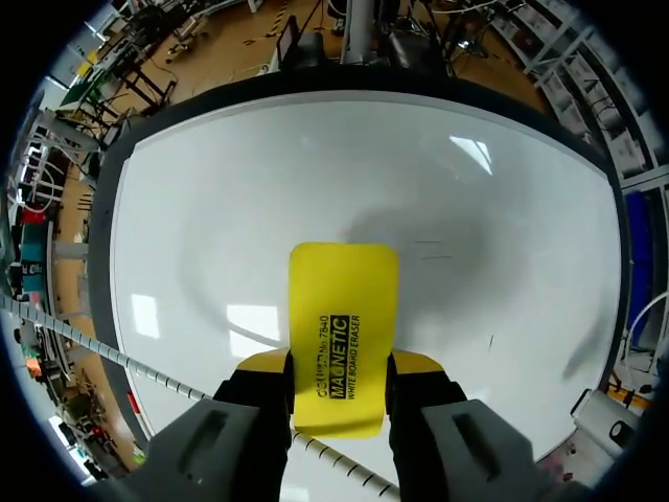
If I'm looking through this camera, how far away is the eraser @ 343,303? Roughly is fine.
The eraser @ 343,303 sits about 9 cm away.
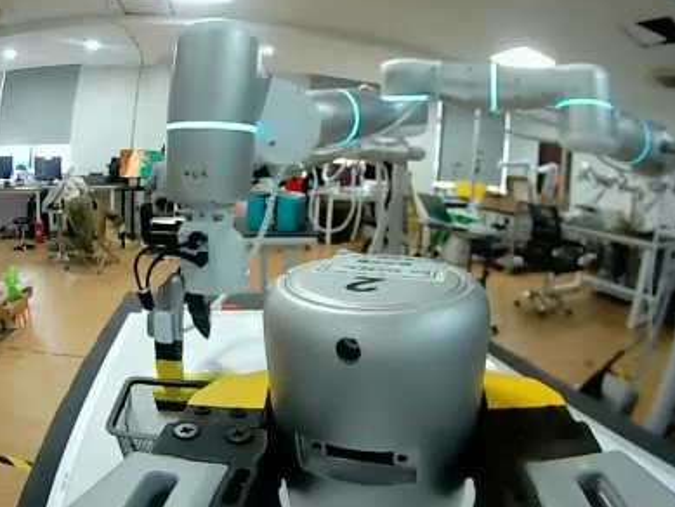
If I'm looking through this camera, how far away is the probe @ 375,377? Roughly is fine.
The probe @ 375,377 sits about 7 cm away.
